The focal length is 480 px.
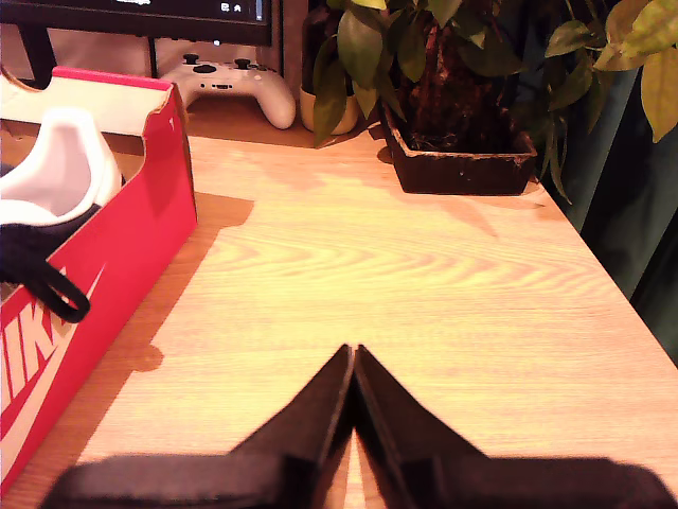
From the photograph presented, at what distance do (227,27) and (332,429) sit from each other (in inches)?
15.31

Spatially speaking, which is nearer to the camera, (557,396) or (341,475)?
(341,475)

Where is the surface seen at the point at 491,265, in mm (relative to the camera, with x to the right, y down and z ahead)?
(111, 9, 367)

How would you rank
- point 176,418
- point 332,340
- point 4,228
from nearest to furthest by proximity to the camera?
point 4,228
point 176,418
point 332,340

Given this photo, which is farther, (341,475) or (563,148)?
(563,148)

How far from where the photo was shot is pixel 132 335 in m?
0.289

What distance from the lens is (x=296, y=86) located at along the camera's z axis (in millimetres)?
556

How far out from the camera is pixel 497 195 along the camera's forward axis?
453mm

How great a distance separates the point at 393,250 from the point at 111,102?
21.7 centimetres

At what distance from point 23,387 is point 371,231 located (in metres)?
0.255

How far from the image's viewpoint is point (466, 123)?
49.0 cm

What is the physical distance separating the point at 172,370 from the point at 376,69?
0.296 metres

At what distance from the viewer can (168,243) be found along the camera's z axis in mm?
332

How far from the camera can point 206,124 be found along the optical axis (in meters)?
0.533

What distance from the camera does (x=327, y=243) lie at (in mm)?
376

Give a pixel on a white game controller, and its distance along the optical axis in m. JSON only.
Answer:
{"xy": [238, 85], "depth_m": 0.528}

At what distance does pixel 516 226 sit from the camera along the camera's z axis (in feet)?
1.355

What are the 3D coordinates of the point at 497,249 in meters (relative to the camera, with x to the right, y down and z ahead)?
(0.121, -0.004, 0.384)
